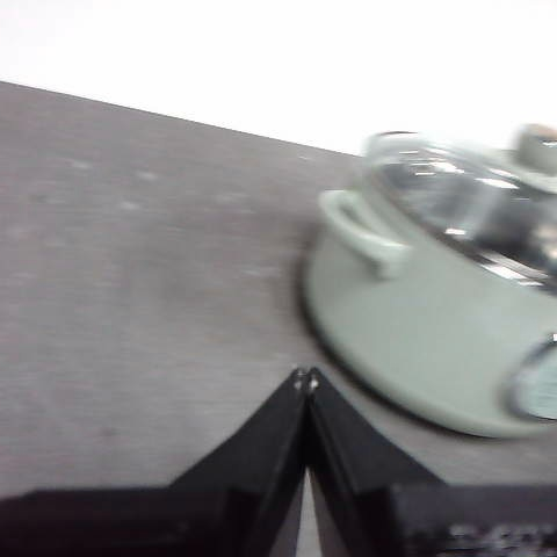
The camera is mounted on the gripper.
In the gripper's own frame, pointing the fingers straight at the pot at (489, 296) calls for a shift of 4.1 inches to the right and 1.7 inches down.
